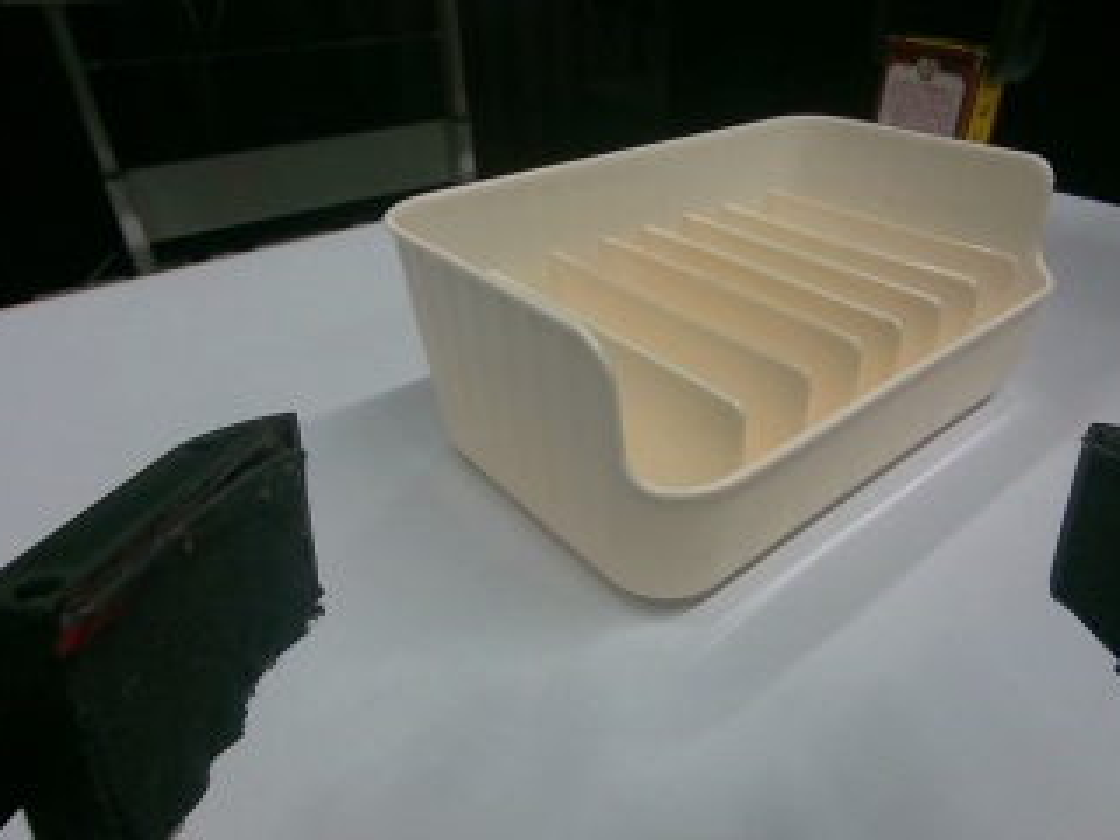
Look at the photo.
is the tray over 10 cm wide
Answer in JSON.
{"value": true}
